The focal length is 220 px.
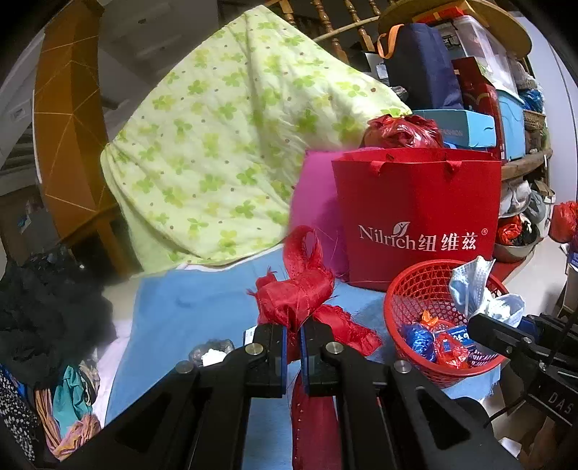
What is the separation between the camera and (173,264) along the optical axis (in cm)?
104.3

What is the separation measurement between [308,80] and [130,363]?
3.724 ft

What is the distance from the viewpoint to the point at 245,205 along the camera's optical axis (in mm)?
1050

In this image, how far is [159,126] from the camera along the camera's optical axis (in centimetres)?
88.8

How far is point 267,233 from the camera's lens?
1.009 meters

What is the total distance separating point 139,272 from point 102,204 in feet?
1.381

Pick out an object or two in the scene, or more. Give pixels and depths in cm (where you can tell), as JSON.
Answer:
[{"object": "red Nilrich paper bag", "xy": [419, 213], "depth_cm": 32.9}, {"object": "red mesh ribbon", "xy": [303, 286]}, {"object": "green clover quilt", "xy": [224, 137], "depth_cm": 97.8}, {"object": "basket", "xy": [415, 286], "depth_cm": 36.4}, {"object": "small crumpled foil scrap", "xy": [211, 351], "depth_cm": 39.8}, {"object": "blue cloth", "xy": [188, 318], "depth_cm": 62.2}]

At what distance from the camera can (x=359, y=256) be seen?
0.492m

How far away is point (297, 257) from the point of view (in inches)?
5.33

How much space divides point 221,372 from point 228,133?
3.704ft

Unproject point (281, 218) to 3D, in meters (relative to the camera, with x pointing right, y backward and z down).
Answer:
(-0.030, -1.040, -0.137)

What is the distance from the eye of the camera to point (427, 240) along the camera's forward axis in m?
0.349

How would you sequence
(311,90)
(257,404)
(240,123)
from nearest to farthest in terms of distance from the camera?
(257,404) → (311,90) → (240,123)

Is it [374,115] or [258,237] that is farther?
[258,237]

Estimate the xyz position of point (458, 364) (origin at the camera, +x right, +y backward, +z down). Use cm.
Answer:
(24.4, -21.1, 16.8)

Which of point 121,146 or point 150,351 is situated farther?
point 121,146

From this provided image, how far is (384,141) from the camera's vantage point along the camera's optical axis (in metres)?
0.473

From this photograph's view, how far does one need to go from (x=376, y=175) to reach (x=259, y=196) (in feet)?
2.603
